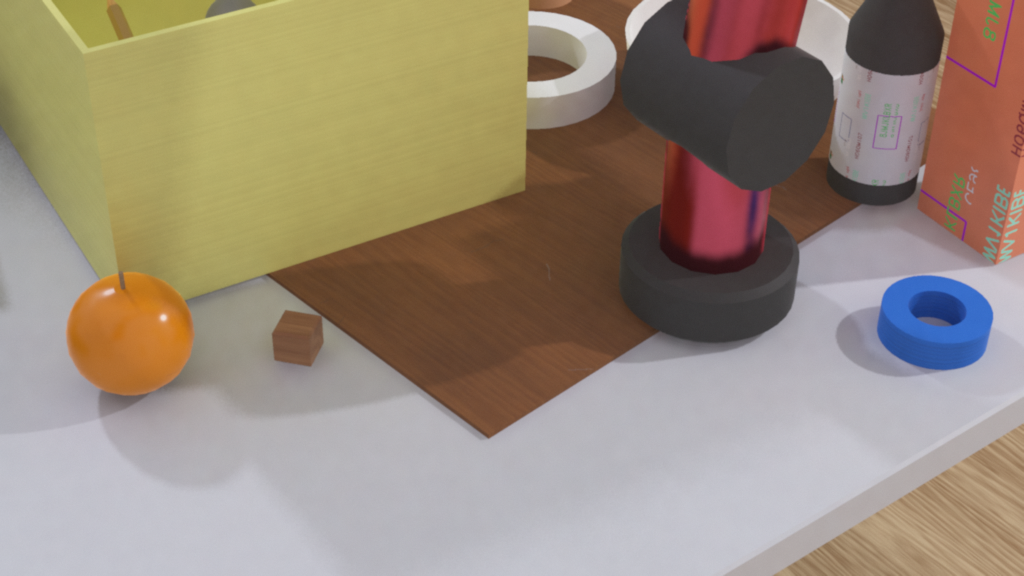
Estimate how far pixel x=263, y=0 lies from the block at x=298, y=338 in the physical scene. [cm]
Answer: 41.0
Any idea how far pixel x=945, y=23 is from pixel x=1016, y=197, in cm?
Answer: 159.7
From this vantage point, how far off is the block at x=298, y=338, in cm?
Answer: 92.0
